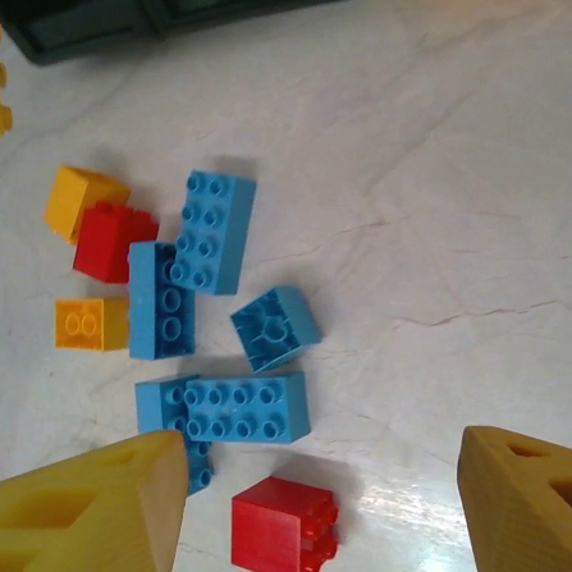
Would swinging the camera right bring the long blue lego seen at (160,306) closer to the middle of the image?
Answer: no
If a person looks straight into the lens, is the red lego seen at (283,520) on their right side relative to the long blue lego seen at (160,306)?
Answer: no
If the gripper's shell got scuffed by the blue brick seen at (211,239), which side, left or right in the camera's view, would the scuff most likely be on?
Answer: left
If the blue brick seen at (211,239) were moved farther out on its current side of the gripper, which way would it go in the image, right or left?
Answer: left
